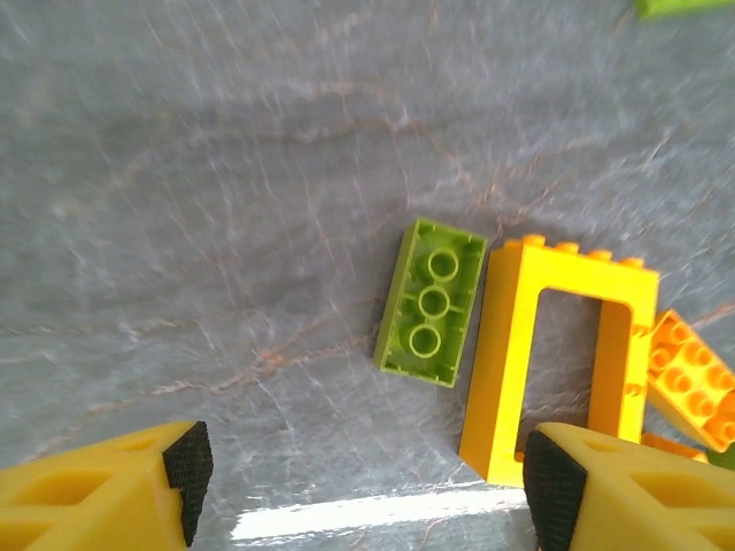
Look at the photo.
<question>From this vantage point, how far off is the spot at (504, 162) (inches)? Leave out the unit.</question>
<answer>8.6</answer>
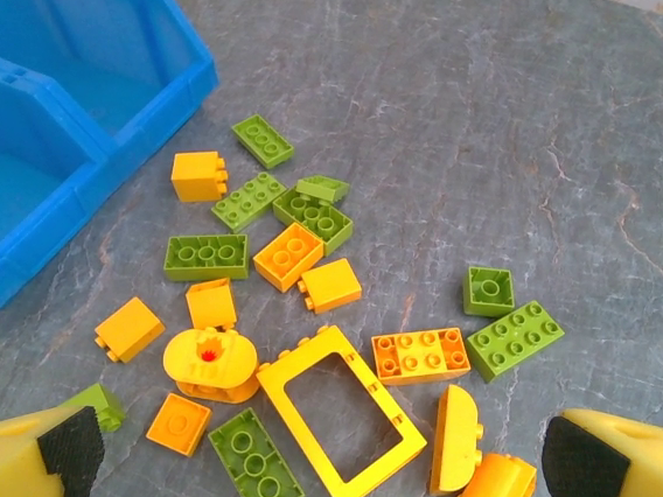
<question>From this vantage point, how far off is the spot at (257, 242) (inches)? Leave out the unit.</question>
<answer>15.5</answer>
